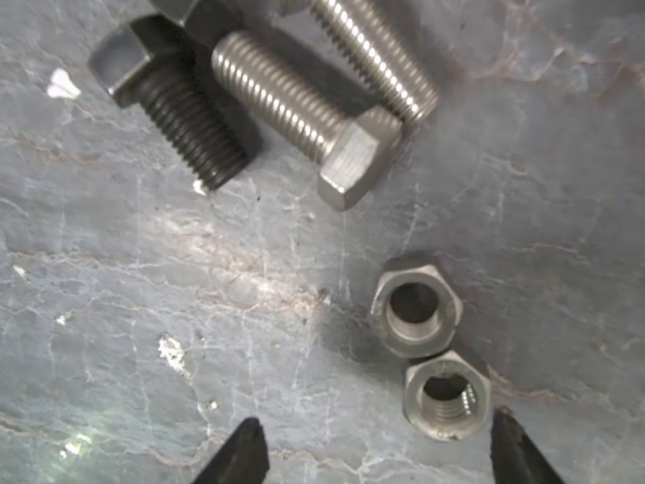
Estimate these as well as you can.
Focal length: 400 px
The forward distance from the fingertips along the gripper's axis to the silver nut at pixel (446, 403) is 24 millimetres.
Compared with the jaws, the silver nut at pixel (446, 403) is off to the right.
